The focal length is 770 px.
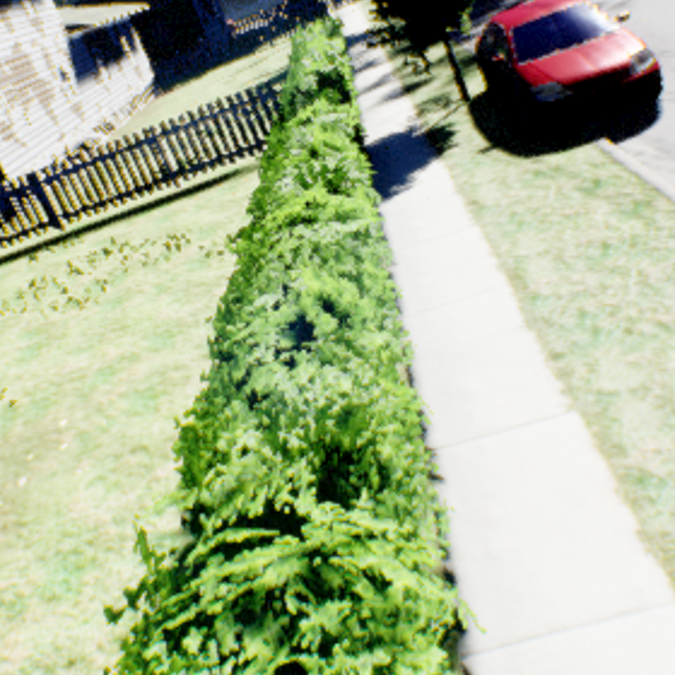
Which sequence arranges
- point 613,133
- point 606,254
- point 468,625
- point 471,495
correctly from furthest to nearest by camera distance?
point 613,133 → point 606,254 → point 471,495 → point 468,625

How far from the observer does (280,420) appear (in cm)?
406

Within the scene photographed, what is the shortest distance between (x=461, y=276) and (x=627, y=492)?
373 centimetres

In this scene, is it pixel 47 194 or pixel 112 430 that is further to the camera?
pixel 47 194

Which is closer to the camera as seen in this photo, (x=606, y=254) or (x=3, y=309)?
(x=606, y=254)

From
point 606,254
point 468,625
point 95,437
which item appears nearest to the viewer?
point 468,625

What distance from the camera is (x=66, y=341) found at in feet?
38.0

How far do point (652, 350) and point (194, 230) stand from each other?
9665 millimetres

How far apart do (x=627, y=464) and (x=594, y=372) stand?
1076mm

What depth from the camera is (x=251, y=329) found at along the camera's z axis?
5.44 meters

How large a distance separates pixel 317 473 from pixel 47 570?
4.06 metres

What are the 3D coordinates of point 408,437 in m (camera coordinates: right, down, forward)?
(0.49, 0.67, 5.90)

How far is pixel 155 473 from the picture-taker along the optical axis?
24.9 ft

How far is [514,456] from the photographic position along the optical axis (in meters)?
5.95

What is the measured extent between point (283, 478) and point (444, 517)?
63.1 inches

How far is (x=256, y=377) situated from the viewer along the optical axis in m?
4.76

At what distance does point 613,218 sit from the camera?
8.51 meters

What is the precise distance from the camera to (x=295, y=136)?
965cm

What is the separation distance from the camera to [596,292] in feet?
24.2

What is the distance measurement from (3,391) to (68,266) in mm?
5043

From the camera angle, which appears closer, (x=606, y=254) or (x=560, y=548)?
(x=560, y=548)

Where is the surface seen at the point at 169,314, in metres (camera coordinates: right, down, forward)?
(-2.42, -0.38, 11.00)

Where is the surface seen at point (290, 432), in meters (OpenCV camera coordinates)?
(-0.27, 0.47, 4.29)
